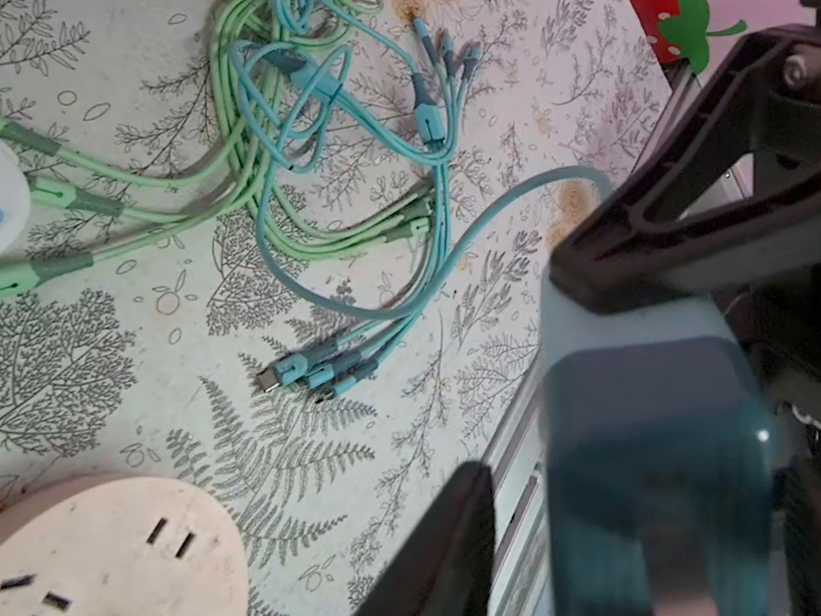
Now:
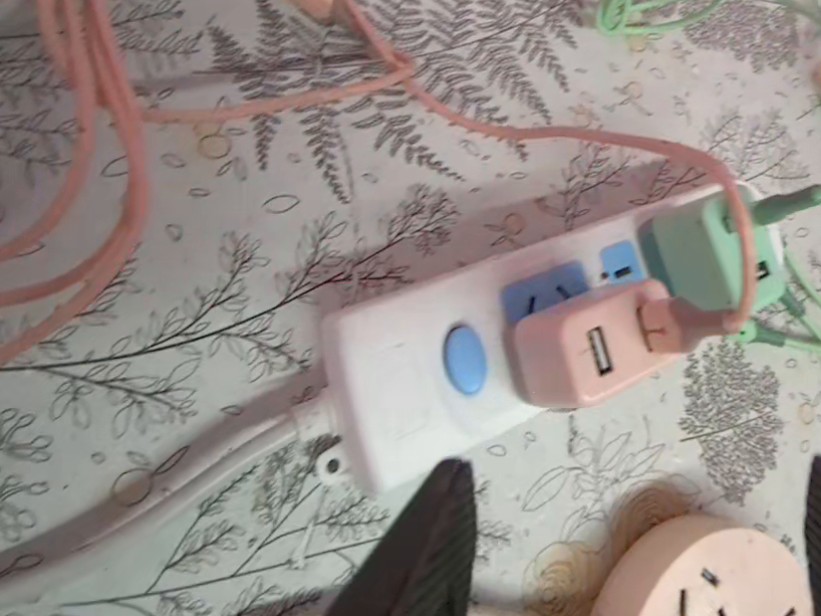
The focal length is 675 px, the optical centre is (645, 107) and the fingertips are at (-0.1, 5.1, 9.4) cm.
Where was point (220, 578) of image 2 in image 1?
out of view
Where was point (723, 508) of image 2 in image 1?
[62, 469]
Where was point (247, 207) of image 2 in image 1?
out of view
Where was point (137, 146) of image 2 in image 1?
out of view
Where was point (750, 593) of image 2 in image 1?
[88, 552]
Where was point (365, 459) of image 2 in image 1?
out of view
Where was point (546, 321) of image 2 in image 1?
out of view
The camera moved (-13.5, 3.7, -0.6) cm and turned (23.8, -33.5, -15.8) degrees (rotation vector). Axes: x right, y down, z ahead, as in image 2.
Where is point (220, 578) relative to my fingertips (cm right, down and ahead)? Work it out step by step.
Same point in image 1: out of view, so can't triangulate
Depth ≈ 19.4 cm
Right of the camera ≈ -12.2 cm
Down from the camera ≈ 12.6 cm
Offset = (right, down, depth) - fingertips = (-12.2, 12.6, 19.4) - (-0.1, 5.1, 9.4) = (-12.1, 7.5, 10.0) cm
Between the fingers? no
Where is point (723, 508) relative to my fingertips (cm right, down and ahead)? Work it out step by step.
Same point in image 1: (62, 469)
Lens distortion: small
Without the rotation = (62, 469) rotated by (-23.8, 33.5, 15.8) degrees = (391, 604)
Shift in x = 391 - 723 = -332 px
Pixels from centre = 391 - 645 = -254 px
Depth = (focal length · move right - pixels from centre · move ahead) / shift = (675 · (-13.5) - (-254) · (-0.6)) / (-332) = (-9112.5 - 152.4) / (-332) = -9264.9 / (-332) = 27.9 cm
Right of the camera ≈ 3.2 cm
Down from the camera ≈ 15.5 cm
Offset = (right, down, depth) - fingertips = (3.2, 15.5, 27.9) - (-0.1, 5.1, 9.4) = (3.3, 10.4, 18.5) cm
Between the fingers? no
